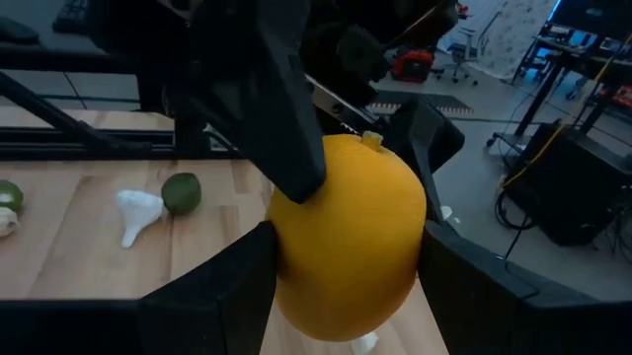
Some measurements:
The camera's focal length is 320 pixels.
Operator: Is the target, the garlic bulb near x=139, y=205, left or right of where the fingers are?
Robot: Relative to the end effector, the garlic bulb near x=139, y=205 falls on the left.
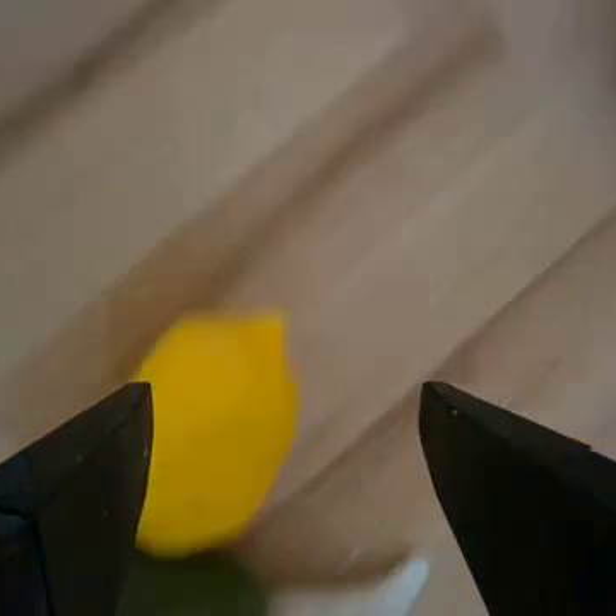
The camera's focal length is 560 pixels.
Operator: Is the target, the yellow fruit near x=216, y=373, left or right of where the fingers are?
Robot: Relative to the end effector, the yellow fruit near x=216, y=373 falls on the left.
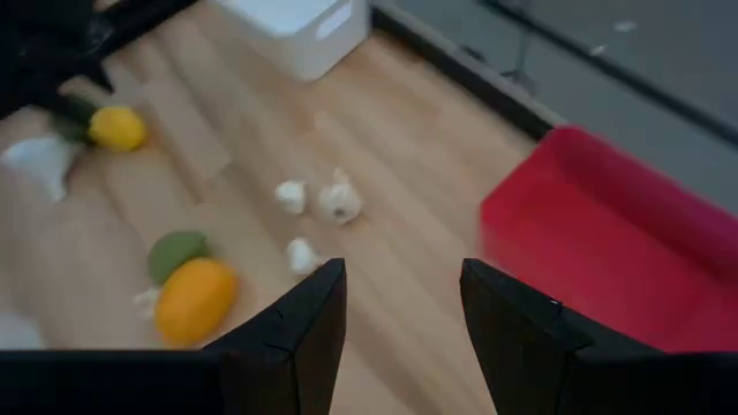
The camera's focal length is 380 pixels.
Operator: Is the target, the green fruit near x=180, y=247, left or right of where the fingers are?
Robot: Relative to the end effector, the green fruit near x=180, y=247 falls on the left.
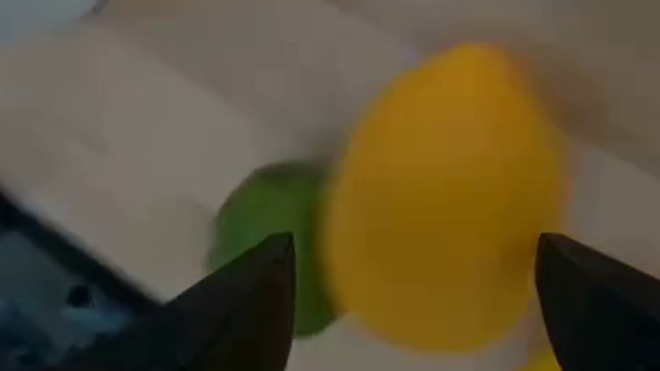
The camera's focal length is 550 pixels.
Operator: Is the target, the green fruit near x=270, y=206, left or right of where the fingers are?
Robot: Relative to the end effector, the green fruit near x=270, y=206 falls on the left.
